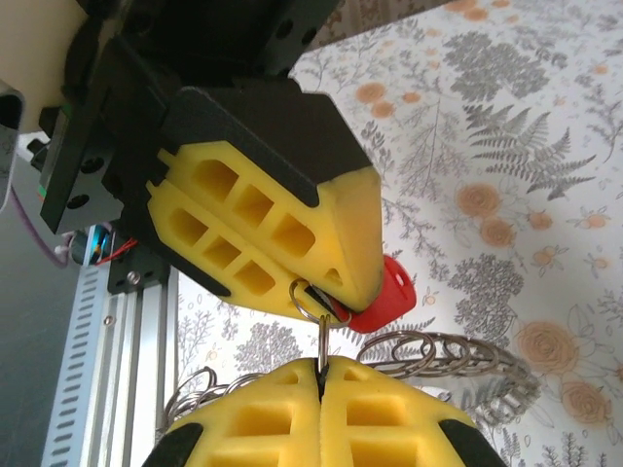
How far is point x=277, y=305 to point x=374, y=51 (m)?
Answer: Approx. 0.532 meters.
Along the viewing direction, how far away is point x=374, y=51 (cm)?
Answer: Approx. 54.8 centimeters.
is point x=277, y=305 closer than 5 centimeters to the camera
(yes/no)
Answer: No.
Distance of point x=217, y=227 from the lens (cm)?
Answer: Approx. 9.9 centimeters.
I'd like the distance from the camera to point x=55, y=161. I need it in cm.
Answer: Approx. 10.7 centimeters.
